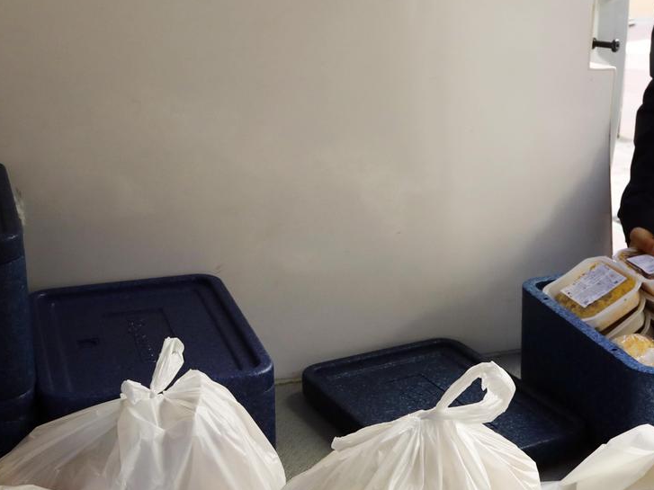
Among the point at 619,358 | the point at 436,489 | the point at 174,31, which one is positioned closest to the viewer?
the point at 436,489

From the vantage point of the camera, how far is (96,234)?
1.95 meters

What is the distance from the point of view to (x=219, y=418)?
1.30 m

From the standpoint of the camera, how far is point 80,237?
194 cm

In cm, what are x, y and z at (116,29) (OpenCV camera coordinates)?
(-34, -35, 187)

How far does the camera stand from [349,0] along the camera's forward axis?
198 cm

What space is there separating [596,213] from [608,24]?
1.24 ft

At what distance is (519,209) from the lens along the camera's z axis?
86.5 inches

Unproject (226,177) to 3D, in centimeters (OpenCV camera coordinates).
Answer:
(-17, -12, 199)

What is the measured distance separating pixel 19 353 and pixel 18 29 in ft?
1.97

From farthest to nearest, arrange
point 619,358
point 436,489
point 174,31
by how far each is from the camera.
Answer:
point 174,31 > point 619,358 > point 436,489

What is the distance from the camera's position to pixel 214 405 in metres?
1.32

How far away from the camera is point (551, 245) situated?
7.36 ft

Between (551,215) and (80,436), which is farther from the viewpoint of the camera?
(551,215)

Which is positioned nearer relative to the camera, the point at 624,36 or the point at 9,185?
the point at 9,185

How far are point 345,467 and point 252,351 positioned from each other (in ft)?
1.68

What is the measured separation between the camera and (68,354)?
170 centimetres

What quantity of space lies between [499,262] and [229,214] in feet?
1.81

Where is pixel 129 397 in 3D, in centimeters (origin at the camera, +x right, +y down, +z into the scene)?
(-22, 17, 130)

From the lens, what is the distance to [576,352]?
67.8 inches

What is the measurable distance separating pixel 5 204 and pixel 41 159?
1.06 ft

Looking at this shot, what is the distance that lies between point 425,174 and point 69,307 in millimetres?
685
